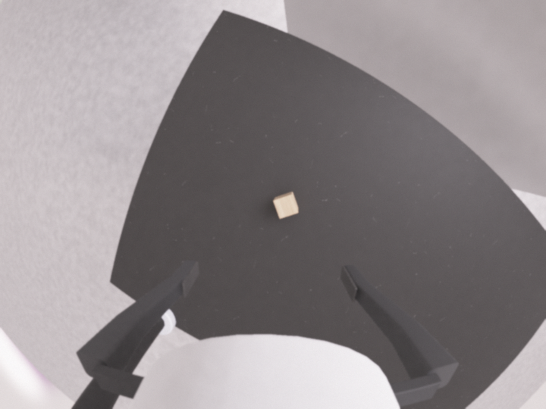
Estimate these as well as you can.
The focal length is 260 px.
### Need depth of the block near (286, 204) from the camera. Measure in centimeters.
42.3 cm.

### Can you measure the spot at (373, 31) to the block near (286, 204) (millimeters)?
It's about 572 mm.

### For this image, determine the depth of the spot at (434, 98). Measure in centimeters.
Looks like 72.7 cm.

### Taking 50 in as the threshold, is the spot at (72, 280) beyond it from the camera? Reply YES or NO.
YES

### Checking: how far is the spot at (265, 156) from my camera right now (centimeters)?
I'd estimate 44.3 cm.

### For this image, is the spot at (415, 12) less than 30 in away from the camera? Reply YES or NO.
YES

